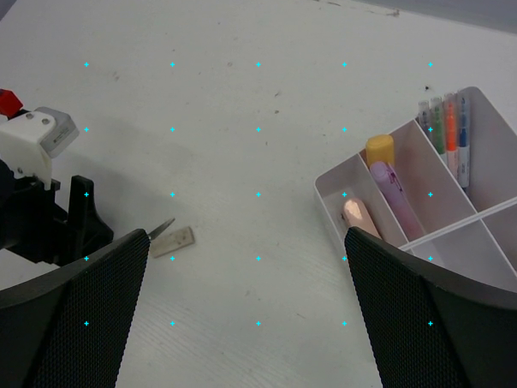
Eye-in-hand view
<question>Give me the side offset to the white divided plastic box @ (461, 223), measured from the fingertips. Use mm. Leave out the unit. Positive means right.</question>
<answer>+165</answer>
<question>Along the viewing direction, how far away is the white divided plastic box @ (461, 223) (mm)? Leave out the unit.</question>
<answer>258</answer>
